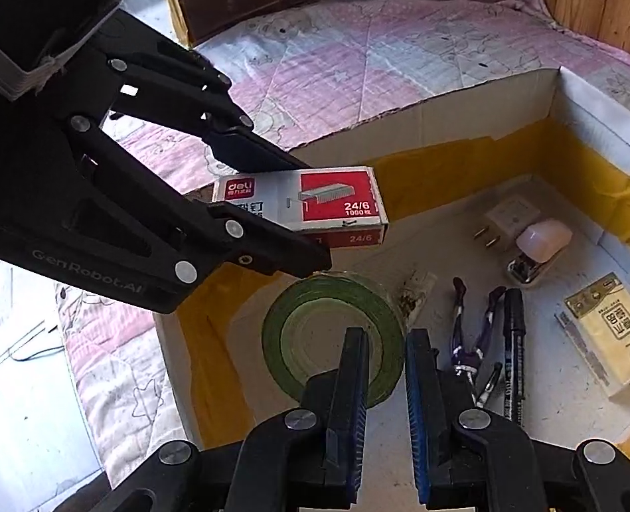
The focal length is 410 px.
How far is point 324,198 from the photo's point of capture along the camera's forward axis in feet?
0.535

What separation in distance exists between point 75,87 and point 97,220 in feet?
0.142

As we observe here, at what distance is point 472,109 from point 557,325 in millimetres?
163

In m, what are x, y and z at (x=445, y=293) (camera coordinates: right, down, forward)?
(0.093, 0.028, 0.280)

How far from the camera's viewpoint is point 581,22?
0.479 metres

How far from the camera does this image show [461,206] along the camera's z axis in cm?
31.4

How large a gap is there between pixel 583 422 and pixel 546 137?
223 millimetres

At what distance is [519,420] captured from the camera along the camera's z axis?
206 millimetres

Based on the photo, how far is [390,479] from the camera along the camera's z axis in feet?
0.706

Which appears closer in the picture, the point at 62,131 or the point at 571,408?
the point at 62,131

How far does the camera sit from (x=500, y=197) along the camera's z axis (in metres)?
0.315

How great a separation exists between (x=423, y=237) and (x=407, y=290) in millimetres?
53

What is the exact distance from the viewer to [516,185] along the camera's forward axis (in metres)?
0.315

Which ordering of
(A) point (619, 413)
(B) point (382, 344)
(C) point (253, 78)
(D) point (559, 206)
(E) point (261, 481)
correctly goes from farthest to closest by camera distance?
(C) point (253, 78) > (D) point (559, 206) > (A) point (619, 413) > (B) point (382, 344) > (E) point (261, 481)

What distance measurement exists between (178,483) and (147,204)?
0.268ft

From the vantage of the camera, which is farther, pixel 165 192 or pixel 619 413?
pixel 619 413

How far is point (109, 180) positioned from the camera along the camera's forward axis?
0.112m

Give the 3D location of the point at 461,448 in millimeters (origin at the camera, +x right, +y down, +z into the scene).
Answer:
(27, 38, 70)

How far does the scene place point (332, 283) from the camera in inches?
5.23

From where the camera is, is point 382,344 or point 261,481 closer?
point 261,481

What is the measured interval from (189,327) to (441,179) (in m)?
0.197

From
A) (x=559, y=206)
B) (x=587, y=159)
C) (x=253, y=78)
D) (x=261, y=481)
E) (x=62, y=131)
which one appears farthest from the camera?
(x=253, y=78)

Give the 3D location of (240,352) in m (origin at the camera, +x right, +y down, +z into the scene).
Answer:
(-0.053, 0.066, 0.276)
